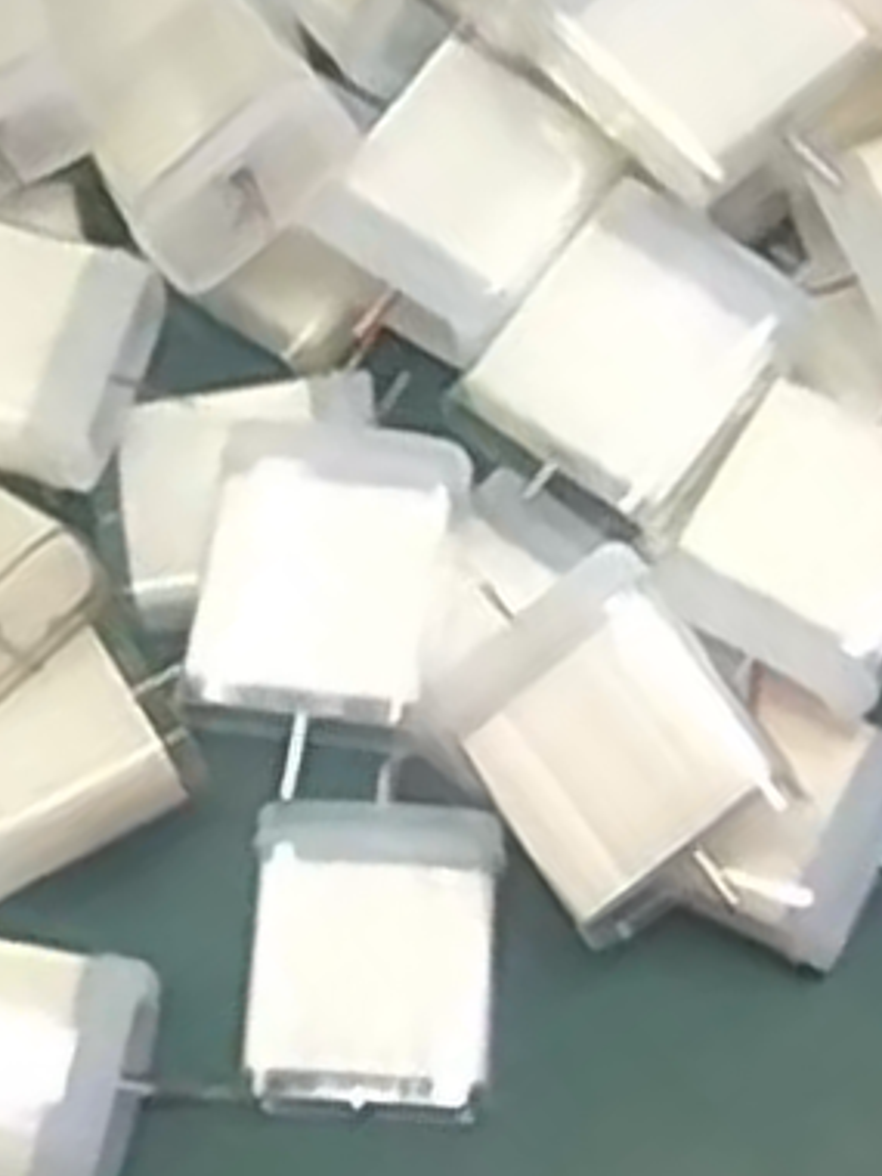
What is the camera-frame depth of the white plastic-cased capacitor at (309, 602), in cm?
38.2
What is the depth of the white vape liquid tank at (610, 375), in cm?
39.4
